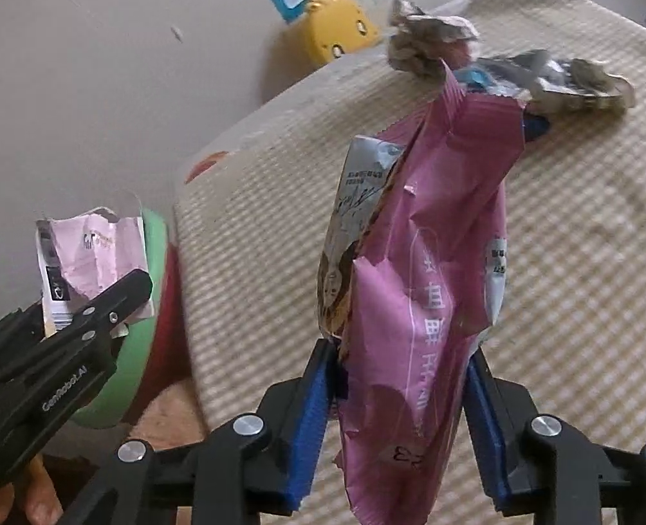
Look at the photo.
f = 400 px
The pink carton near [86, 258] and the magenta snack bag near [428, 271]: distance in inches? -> 7.5 inches
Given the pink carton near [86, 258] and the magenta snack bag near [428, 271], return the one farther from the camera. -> the pink carton
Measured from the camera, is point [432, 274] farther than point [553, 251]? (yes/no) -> no
